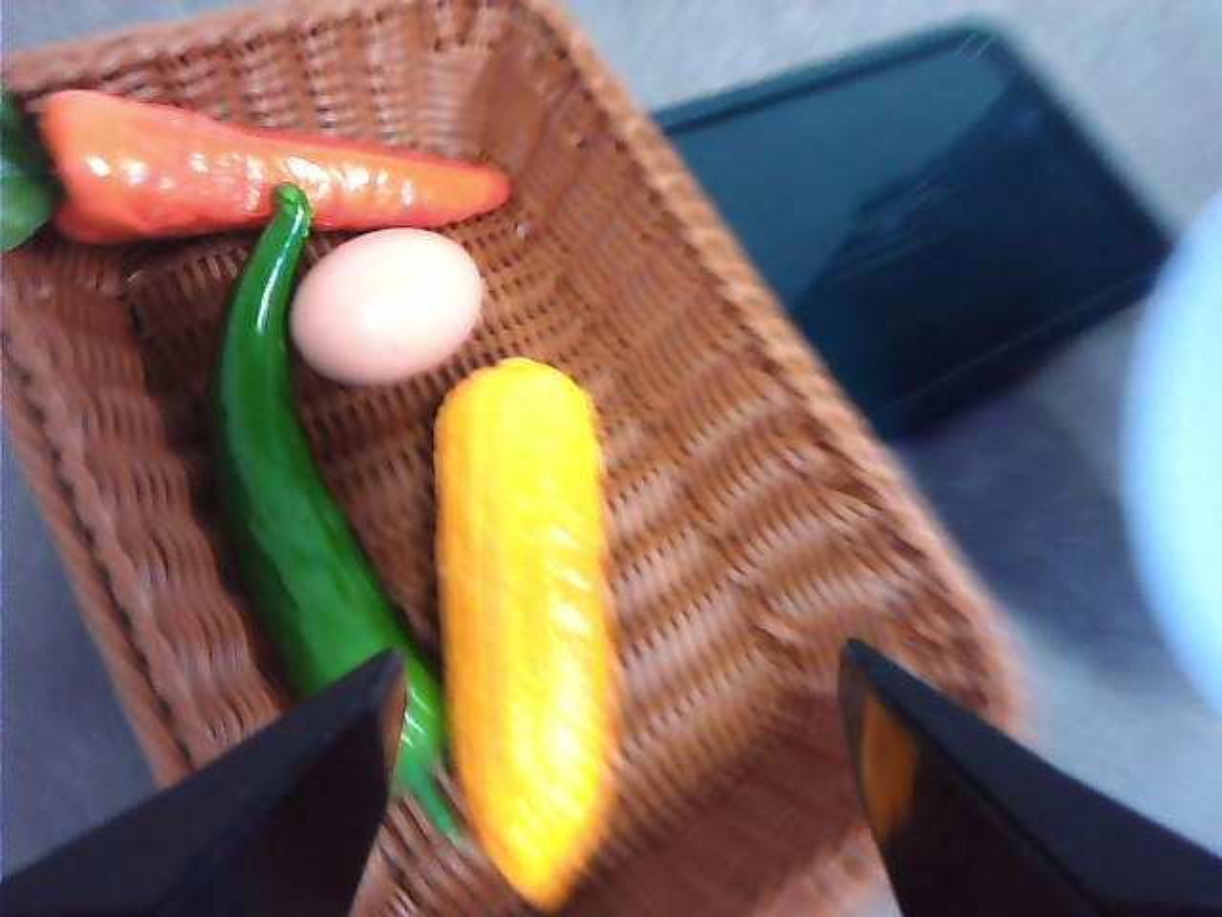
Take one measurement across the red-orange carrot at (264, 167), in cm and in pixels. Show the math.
Real span ≈ 13.6 cm
Edges: (54, 167), (487, 167)
Span in pixels = 487 - 54 = 433 px
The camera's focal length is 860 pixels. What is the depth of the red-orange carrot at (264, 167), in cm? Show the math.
Depth = focal length × real span / span in pixels = 860 × 13.6 / 433 = 27.0 cm
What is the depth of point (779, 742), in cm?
26.6
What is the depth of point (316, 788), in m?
0.094
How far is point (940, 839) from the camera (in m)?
0.091
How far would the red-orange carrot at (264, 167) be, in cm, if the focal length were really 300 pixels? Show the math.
Depth = focal length × real span / span in pixels = 300 × 13.6 / 433 = 9.4 cm
